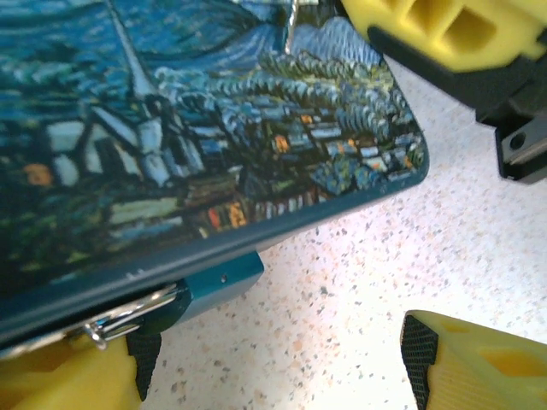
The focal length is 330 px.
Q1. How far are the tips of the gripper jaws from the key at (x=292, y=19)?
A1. About 0.08 m from the key at (x=292, y=19).

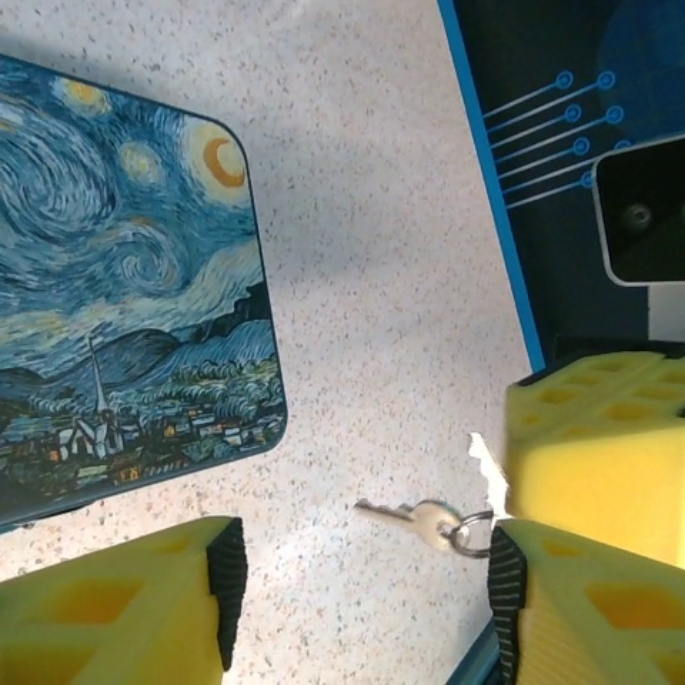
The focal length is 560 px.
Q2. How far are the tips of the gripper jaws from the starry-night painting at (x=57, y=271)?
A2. About 0.12 m from the starry-night painting at (x=57, y=271).

